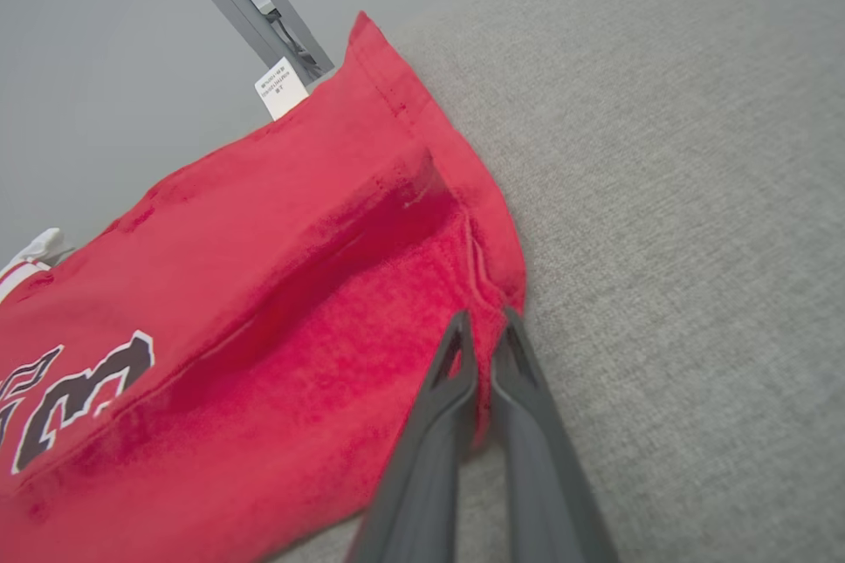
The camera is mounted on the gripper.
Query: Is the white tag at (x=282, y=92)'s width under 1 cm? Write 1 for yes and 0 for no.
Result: 0
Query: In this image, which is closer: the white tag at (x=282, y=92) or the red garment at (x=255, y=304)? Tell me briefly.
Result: The red garment, it seems.
